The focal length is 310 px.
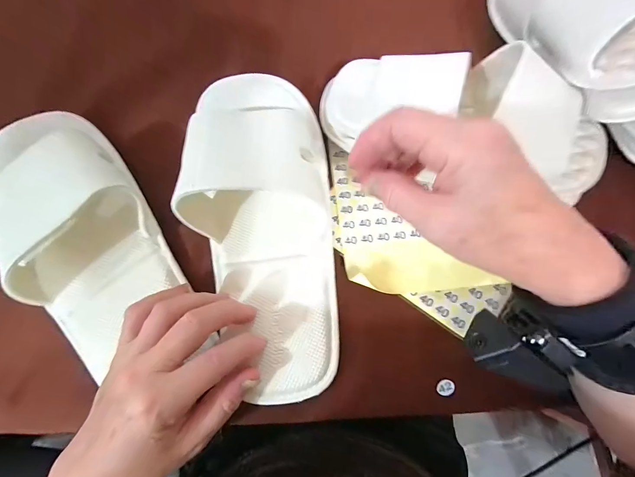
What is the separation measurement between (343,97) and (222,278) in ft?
0.613

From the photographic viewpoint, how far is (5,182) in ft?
0.783

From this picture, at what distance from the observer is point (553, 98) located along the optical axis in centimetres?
22.9

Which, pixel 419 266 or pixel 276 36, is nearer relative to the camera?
pixel 419 266

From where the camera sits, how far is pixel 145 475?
181 mm

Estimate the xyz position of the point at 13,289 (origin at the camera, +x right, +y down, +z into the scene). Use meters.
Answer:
(-0.209, 0.035, 0.212)

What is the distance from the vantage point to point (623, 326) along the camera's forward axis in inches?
5.86

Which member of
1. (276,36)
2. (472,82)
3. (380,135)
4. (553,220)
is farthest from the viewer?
(276,36)

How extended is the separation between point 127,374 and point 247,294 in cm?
9.0

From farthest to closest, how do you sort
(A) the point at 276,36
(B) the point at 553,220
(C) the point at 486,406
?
(A) the point at 276,36 > (C) the point at 486,406 > (B) the point at 553,220

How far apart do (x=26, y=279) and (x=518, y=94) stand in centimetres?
37.7

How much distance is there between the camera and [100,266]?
25.0 cm

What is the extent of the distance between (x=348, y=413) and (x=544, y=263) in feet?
0.555

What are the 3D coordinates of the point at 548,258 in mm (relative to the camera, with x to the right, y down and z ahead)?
(107, 9, 142)

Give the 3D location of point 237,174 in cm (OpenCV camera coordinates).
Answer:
(-6.0, -4.8, 23.1)

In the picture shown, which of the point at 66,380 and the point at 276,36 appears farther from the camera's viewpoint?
the point at 276,36

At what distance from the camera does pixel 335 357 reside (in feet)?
0.750

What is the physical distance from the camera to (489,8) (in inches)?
13.21

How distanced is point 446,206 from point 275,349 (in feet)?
0.509

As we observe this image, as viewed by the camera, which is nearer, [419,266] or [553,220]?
[553,220]

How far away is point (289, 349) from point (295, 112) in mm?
200

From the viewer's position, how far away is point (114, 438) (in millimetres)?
177

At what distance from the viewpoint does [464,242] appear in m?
0.152
